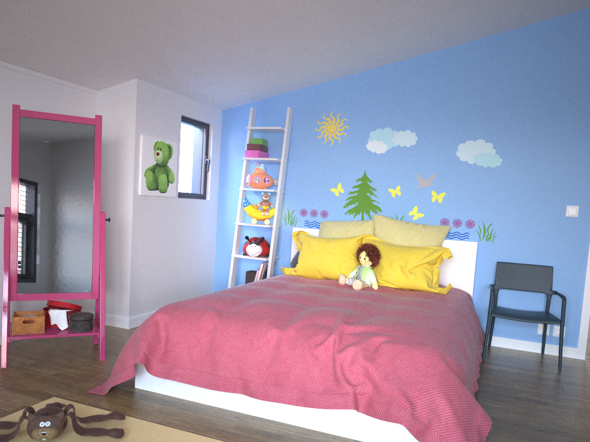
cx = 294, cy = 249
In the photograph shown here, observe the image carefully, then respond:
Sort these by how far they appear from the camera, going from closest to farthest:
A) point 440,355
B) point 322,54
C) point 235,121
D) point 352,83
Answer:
point 440,355
point 322,54
point 352,83
point 235,121

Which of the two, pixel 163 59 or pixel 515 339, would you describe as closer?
pixel 163 59

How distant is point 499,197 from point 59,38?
320 centimetres

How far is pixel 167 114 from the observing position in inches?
159

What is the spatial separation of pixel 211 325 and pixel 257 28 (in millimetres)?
1869

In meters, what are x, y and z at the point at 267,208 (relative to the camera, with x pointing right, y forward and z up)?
(-0.24, 4.45, 0.36)

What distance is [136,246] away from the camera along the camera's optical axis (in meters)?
3.84

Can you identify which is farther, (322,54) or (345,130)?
(345,130)

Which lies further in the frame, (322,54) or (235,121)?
(235,121)

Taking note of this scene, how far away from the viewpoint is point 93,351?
323 cm

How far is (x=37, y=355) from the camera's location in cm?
309

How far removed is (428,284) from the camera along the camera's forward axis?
3518mm

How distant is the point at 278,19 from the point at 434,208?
192 centimetres

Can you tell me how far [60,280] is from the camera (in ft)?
10.1

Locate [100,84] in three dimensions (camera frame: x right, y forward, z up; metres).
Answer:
(-1.41, 3.69, 1.19)

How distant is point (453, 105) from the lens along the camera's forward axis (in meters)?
4.02

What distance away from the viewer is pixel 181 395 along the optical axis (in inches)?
101

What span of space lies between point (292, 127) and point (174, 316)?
247 centimetres

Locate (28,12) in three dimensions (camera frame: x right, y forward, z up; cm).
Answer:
(-135, 258, 120)

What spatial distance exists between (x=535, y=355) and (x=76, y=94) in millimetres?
3856

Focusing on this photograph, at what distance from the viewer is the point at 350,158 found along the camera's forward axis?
14.3 feet

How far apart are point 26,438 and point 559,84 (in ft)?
13.1

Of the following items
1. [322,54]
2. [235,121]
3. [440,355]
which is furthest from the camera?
[235,121]
